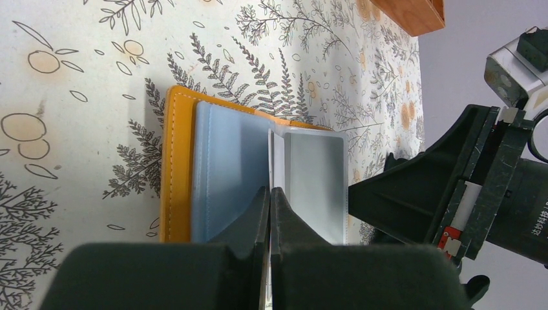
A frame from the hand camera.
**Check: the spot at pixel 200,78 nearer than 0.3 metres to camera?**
Yes.

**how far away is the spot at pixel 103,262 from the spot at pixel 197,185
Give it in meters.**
0.092 metres.

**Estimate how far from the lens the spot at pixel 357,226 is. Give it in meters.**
0.281 metres.

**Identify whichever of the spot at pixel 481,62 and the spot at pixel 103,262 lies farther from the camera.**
The spot at pixel 481,62.

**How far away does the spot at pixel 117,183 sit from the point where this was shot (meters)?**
0.114 metres.

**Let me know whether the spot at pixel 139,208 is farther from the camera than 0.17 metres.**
No.

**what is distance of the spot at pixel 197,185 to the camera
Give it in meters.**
0.123 metres.

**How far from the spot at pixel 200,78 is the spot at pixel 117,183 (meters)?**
0.066 metres.

